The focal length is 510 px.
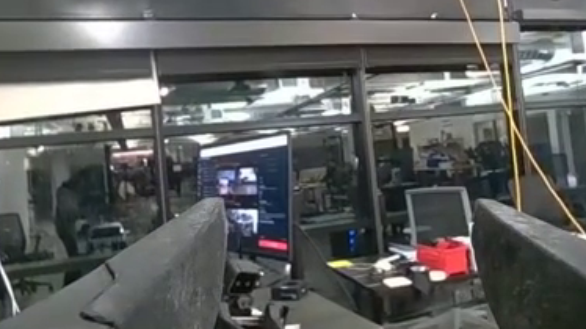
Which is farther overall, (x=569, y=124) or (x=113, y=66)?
(x=569, y=124)

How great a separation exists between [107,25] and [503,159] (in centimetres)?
331.7

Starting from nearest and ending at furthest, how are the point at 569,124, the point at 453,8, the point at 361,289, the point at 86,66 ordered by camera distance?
the point at 361,289 < the point at 86,66 < the point at 453,8 < the point at 569,124

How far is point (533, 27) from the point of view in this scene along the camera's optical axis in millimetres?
4477

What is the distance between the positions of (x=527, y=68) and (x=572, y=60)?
0.558 meters

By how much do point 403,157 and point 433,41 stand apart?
0.950m

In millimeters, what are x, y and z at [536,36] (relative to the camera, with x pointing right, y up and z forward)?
(2310, 1207, 4639)

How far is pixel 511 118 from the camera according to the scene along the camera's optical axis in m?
4.147

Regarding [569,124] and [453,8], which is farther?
[569,124]

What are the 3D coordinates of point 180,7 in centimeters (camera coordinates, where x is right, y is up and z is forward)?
(-75.8, 106.9, 339.4)

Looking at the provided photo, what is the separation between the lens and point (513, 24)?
415.5cm

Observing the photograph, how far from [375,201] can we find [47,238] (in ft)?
7.504

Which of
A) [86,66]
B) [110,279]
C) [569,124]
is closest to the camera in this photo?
[110,279]

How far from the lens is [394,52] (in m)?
3.880

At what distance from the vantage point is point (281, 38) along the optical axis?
3.576 meters

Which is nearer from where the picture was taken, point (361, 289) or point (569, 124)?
point (361, 289)

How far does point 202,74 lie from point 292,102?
68.9cm

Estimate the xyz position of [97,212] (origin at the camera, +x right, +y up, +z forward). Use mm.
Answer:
(-1291, -313, 3425)

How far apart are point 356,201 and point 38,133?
226.6 cm

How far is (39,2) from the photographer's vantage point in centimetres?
315.8

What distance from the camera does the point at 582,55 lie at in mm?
4791

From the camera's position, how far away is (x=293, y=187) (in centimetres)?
123.3

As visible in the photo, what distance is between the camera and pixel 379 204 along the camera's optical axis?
3.955m
